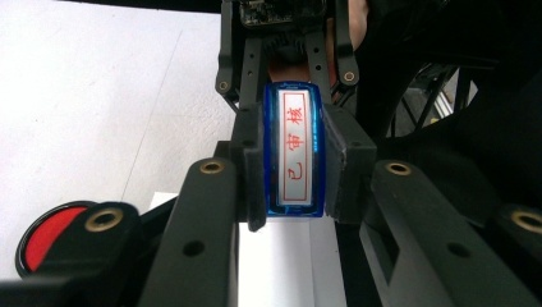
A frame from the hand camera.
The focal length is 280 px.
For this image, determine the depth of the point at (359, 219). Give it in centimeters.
9 cm.
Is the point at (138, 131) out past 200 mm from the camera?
Yes.
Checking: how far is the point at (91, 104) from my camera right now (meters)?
0.32 m.
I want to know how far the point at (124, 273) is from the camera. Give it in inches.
2 in.
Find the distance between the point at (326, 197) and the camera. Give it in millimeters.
101 mm.
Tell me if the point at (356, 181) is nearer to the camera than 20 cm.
Yes.
